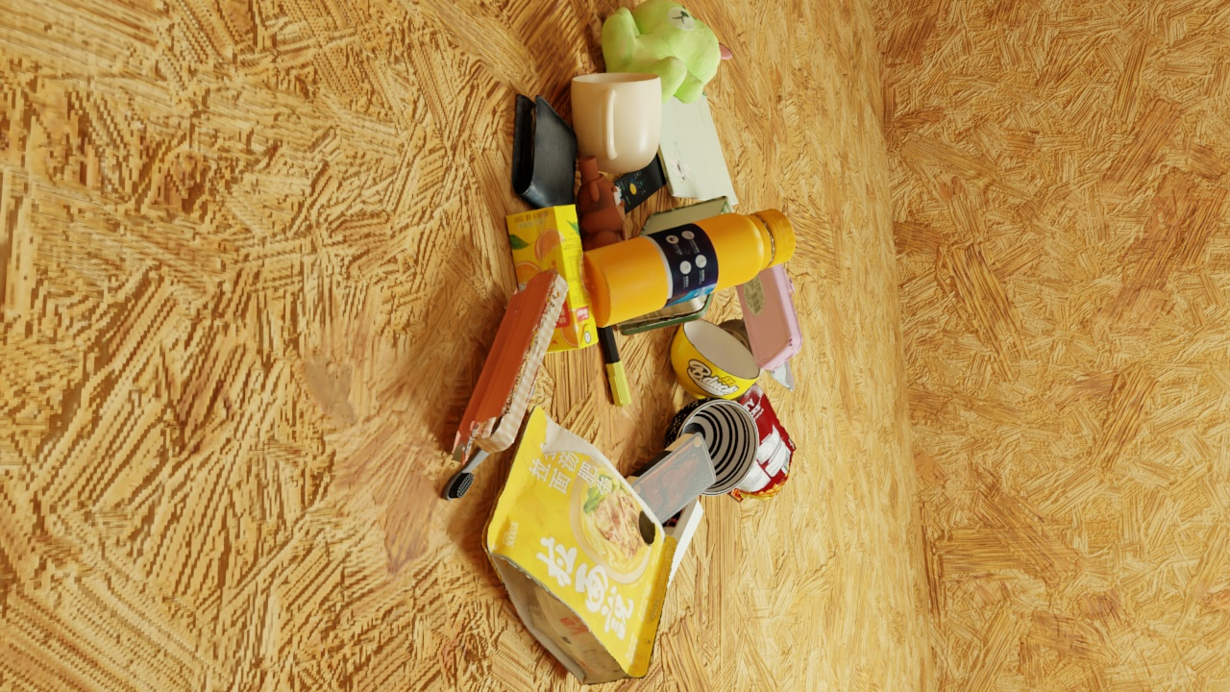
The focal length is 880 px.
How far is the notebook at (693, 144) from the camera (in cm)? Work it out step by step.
Edge pixels: (674, 97), (705, 200)
Real size ≈ 15.0 cm
Size in pixels = √((705 − 674)² + (200 − 97)²) = 108 px
Depth = focal length × real size ÷ size in pixels = 880 × 15.0 ÷ 108 = 122.2 cm
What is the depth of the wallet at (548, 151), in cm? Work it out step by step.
Edge pixels: (540, 96), (537, 208)
Real size ≈ 11.3 cm
Size in pixels = √((540 − 537)² + (208 − 96)²) = 112 px
Depth = focal length × real size ÷ size in pixels = 880 × 11.3 ÷ 112 = 88.8 cm
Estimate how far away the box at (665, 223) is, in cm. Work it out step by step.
Edge pixels: (726, 197), (622, 334)
Real size ≈ 20.2 cm
Size in pixels = √((726 − 622)² + (334 − 197)²) = 172 px
Depth = focal length × real size ÷ size in pixels = 880 × 20.2 ÷ 172 = 103.3 cm
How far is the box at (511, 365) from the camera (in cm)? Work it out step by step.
Edge pixels: (541, 271), (464, 461)
Real size ≈ 17.3 cm
Size in pixels = √((541 − 464)² + (461 − 271)²) = 205 px
Depth = focal length × real size ÷ size in pixels = 880 × 17.3 ÷ 205 = 74.3 cm
